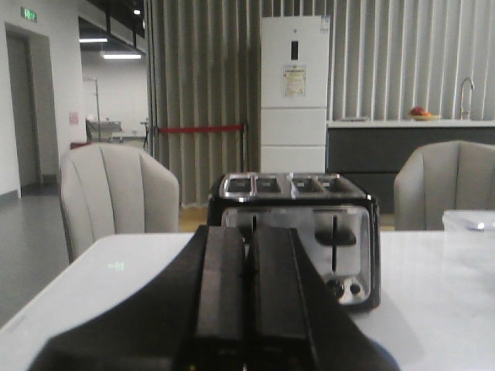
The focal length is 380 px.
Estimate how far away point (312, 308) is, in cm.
8.0
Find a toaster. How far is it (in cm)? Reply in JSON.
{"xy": [334, 216], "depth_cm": 53.6}
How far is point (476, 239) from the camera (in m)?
0.732
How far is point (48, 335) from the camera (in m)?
0.499
